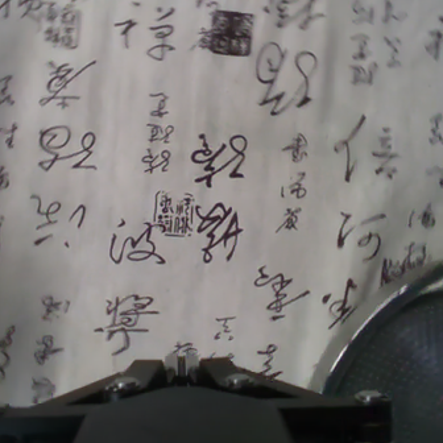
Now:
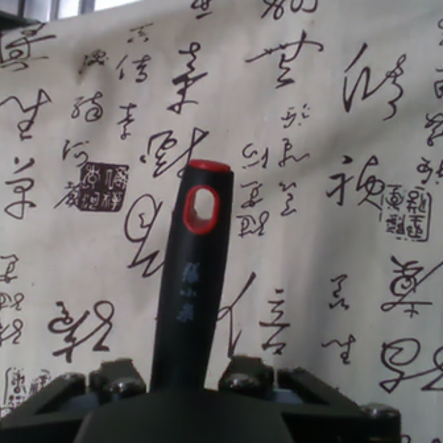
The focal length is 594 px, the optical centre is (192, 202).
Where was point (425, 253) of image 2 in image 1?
[75, 58]
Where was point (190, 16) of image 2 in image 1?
out of view
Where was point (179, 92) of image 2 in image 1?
out of view
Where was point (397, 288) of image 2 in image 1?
[52, 86]
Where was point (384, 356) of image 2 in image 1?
[42, 141]
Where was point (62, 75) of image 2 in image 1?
out of view
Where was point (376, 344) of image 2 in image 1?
[35, 132]
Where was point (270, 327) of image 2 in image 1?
out of view
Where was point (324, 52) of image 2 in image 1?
out of view
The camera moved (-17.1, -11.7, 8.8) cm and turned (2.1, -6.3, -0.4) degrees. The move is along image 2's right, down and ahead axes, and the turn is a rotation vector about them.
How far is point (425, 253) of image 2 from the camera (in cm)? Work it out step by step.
In image 1: (75, 58)
Lens distortion: small
Corrected for the turn = (75, 58) rotated by (-2.1, 6.3, 0.4) degrees = (143, 82)
Parallax in x = 143 - 425 = -282 px
Pixels from centre = 143 - 192 = -49 px
Depth = (focal length × move right - pixels from centre × move ahead) / parallax = (594 × (-17.1) - (-49) × 8.8) / (-282) = (-10157.4 - (-431.2)) / (-282) = -9726.2 / (-282) = 34.5 cm
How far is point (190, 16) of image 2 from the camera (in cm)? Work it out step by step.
In image 1: out of view, so can't triangulate
Estimated depth ≈ 34.7 cm
